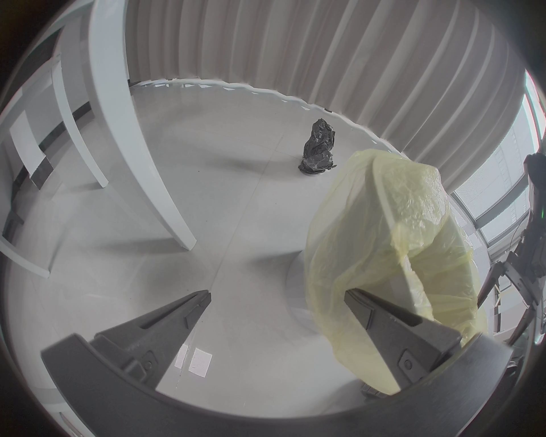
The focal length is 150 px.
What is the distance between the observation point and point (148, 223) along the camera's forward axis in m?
0.270

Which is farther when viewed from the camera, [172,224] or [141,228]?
[141,228]

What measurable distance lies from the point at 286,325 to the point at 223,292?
0.130m

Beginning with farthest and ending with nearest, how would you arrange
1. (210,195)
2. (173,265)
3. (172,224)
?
(210,195) → (173,265) → (172,224)

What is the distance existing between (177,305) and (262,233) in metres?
0.259

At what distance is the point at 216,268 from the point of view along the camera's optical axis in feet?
0.864

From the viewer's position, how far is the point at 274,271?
0.284 meters

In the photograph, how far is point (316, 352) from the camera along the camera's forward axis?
0.697 ft

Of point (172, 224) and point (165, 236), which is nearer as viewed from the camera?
point (172, 224)

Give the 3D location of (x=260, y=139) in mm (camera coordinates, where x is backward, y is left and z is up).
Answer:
(-507, 45, 294)

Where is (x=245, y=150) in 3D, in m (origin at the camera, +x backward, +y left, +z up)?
(-0.455, 0.089, 0.223)

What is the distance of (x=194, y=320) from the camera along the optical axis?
74mm

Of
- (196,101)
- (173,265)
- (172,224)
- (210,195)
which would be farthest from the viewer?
(196,101)

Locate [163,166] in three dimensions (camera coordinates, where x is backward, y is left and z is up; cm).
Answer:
(-35.3, 31.6, 15.0)

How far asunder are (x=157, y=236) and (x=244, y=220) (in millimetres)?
197

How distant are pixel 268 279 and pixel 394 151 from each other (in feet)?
3.738

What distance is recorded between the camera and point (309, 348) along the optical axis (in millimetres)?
215

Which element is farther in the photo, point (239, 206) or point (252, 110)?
point (252, 110)

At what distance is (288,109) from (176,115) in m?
0.598

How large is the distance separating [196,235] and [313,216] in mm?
281

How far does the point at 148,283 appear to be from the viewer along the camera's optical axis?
214mm

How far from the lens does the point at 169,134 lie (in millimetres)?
434

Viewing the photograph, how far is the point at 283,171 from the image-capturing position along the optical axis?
43.6 cm
